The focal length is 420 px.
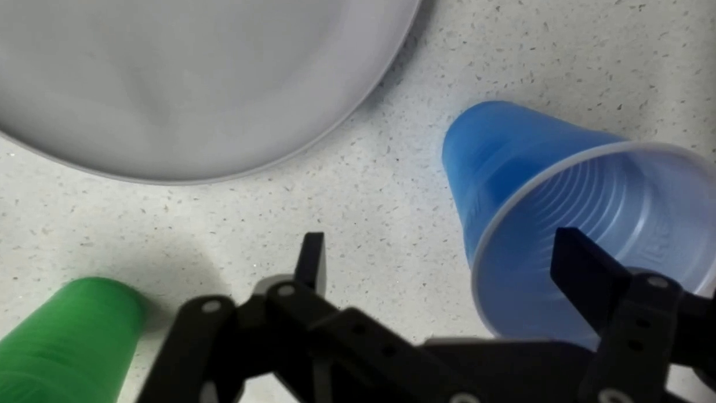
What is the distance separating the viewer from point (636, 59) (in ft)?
0.78

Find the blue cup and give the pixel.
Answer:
(495, 145)

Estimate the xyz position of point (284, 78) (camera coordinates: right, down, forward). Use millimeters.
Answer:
(-39, -65, 224)

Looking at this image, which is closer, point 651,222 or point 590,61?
point 651,222

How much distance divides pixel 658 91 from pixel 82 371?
0.35 m

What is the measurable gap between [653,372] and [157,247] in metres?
0.26

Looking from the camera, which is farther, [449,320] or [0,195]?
[449,320]

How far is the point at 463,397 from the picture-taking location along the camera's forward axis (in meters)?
0.07

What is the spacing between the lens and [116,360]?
0.798ft

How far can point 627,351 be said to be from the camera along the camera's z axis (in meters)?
0.08

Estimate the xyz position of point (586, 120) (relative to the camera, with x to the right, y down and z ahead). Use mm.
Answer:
(136, -48, 251)

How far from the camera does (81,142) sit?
225 millimetres

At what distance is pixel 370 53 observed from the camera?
216 mm

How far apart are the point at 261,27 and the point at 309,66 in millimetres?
30

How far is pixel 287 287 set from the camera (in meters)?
0.11

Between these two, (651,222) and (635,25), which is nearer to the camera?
(651,222)

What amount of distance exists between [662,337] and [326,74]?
0.18 meters

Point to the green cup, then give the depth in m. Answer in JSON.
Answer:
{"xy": [65, 348], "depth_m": 0.218}

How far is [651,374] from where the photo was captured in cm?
7.4
